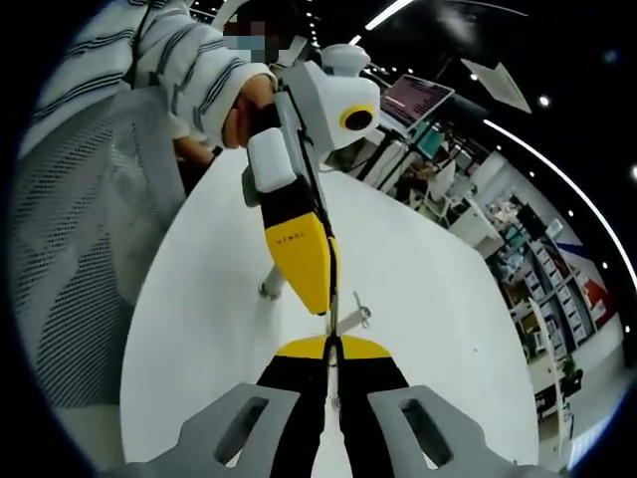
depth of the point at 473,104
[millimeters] 1183
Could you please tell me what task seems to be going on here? Handling small metal parts with grippers.
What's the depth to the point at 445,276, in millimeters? 487
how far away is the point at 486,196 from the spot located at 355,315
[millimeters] 5835
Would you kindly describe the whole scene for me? A person in a white top with dark stripes is holding a handheld gripper device with a yellow tip over a white table, where small silver metal parts can be seen. The camera's own gripper, with yellow-and-black tips, reaches in from the bottom of the view. Behind the table is an indoor workspace with a screen, shelves and bright ceiling lights.
